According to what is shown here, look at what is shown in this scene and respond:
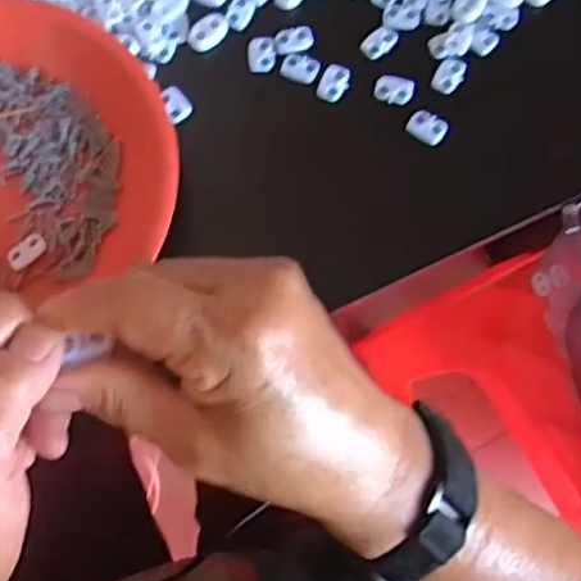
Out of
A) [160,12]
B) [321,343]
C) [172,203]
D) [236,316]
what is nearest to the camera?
[236,316]

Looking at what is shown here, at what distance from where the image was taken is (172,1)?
14.62 inches

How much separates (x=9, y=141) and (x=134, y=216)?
80mm

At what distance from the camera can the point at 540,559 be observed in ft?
1.003

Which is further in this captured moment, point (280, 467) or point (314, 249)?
point (314, 249)

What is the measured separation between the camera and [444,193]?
585mm

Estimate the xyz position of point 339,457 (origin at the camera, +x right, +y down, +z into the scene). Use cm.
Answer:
(1.6, 5.6, 24.6)

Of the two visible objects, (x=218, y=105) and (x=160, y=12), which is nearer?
(x=160, y=12)

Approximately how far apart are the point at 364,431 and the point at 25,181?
211 mm

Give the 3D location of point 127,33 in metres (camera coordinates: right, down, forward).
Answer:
(-0.088, -0.139, 0.369)

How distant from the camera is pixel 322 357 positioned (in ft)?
0.791

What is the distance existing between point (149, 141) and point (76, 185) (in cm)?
4.6

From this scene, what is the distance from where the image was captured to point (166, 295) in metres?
0.223

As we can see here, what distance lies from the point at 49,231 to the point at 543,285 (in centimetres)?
45.0

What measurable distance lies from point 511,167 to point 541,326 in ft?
0.530

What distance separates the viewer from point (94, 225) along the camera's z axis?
1.132 feet

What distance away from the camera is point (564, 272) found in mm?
622

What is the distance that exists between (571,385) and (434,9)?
361mm

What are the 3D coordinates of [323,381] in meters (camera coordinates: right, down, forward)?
(0.011, 0.030, 0.239)

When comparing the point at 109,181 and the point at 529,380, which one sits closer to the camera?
the point at 109,181

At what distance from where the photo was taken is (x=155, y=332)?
0.722 feet

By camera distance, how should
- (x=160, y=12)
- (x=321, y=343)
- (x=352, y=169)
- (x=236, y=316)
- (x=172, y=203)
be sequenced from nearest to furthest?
1. (x=236, y=316)
2. (x=321, y=343)
3. (x=172, y=203)
4. (x=160, y=12)
5. (x=352, y=169)

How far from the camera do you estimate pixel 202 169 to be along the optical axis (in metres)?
0.652
